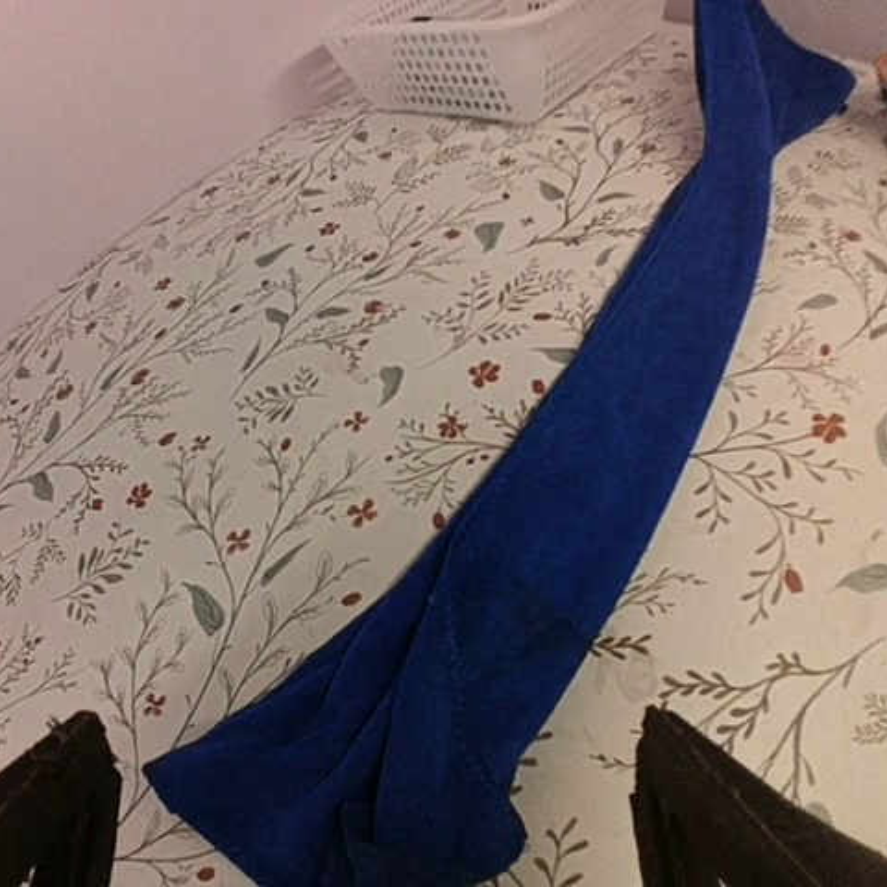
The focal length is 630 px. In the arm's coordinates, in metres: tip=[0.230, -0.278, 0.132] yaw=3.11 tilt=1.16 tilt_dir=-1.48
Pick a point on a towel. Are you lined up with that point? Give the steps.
Towel: pixel (366, 775)
Going straight down, the gripper lands at: (472, 809)
Offset right in the picture ≈ -0.034 m
Offset up in the picture ≈ 0.015 m
Picture right, in the arm's axes = (cos(yaw), sin(yaw)) = (cos(3.11), sin(3.11)) = (-1.000, 0.032)
Picture up, in the arm's axes = (-sin(yaw), cos(yaw)) = (-0.032, -1.000)
Move = offset right × picture right + offset up × picture up = -0.034 × (-1.000, 0.032) + 0.015 × (-0.032, -1.000) = (0.034, -0.016) m
New position = tip + move = (0.230, -0.278) + (0.034, -0.016) = (0.264, -0.294) m
Distance to move = √(0.034² + (-0.016)²) = 0.038 m
Lined up (within 0.02 m)? 0.038 ≥ 0.02, so no
